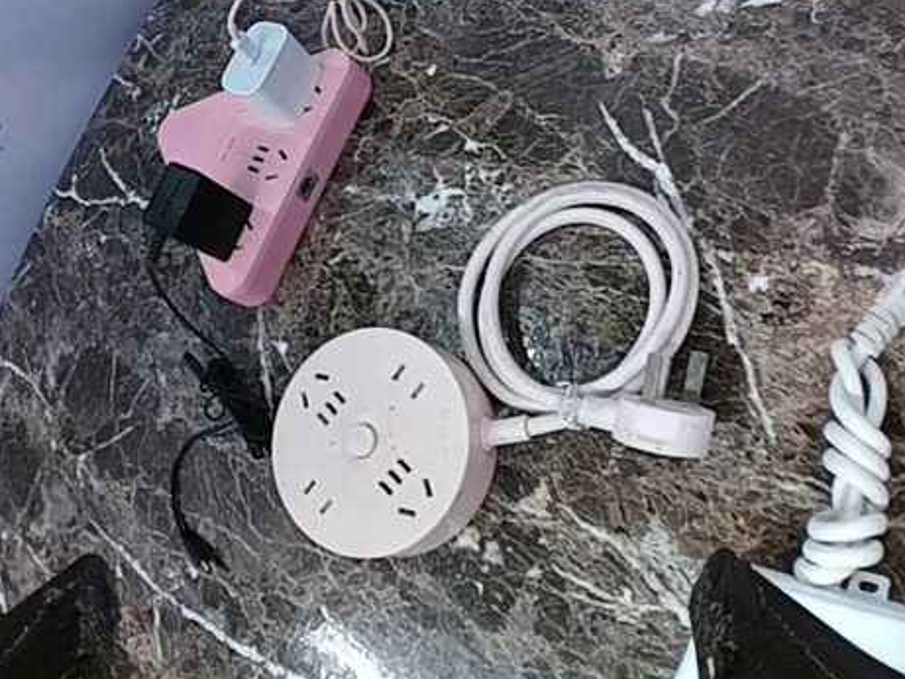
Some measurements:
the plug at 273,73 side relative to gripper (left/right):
left
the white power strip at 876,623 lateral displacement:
right: 15 cm
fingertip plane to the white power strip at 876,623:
3 cm
